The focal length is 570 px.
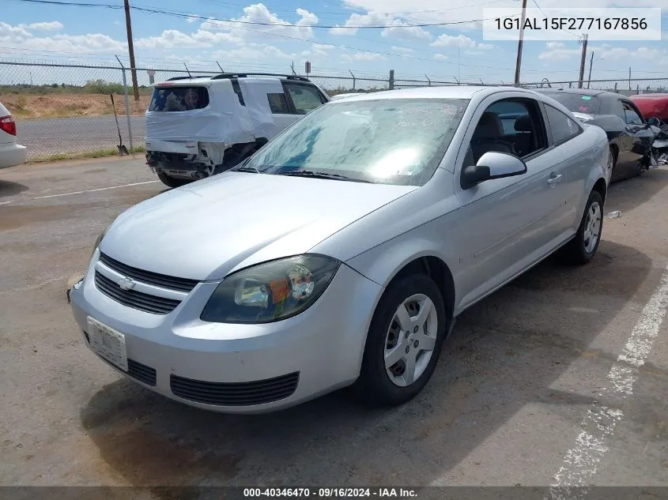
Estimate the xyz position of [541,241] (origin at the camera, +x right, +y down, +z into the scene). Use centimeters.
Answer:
(153, -6, 421)

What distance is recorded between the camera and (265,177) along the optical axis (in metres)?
3.61

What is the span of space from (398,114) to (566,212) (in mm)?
1731

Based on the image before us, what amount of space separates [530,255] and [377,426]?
1.92 m

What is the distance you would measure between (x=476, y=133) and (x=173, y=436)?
2537 mm

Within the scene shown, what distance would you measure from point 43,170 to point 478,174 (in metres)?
11.1

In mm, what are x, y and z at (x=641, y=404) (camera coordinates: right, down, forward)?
(1604, 808, 2984)

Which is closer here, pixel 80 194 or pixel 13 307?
pixel 13 307

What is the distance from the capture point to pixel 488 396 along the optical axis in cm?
308

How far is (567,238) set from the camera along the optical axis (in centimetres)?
470

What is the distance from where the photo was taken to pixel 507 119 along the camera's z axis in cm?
432

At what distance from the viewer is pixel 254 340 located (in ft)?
7.63

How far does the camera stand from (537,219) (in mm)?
4055

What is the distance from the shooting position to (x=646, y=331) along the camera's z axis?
153 inches

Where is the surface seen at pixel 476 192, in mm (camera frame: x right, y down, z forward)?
(834, -338, 3354)

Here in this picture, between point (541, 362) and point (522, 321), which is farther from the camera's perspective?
point (522, 321)

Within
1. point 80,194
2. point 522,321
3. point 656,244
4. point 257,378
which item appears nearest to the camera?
point 257,378

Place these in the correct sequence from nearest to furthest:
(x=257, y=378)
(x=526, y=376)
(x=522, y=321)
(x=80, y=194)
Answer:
(x=257, y=378) → (x=526, y=376) → (x=522, y=321) → (x=80, y=194)

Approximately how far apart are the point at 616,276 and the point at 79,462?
4407 millimetres

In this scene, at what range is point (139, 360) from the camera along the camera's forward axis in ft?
8.27

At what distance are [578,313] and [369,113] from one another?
210cm

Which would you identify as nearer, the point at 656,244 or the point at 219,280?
the point at 219,280

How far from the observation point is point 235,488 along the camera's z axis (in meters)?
2.43
